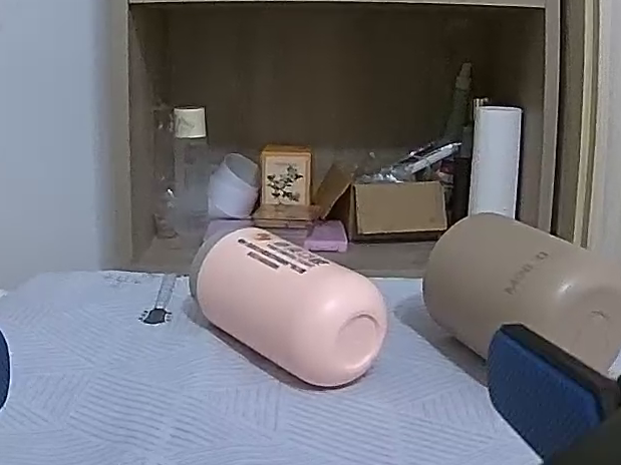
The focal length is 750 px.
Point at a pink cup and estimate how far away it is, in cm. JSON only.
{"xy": [292, 315], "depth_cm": 36.0}
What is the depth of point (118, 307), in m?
0.480
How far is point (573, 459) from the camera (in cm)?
7.2
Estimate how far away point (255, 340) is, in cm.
38.4
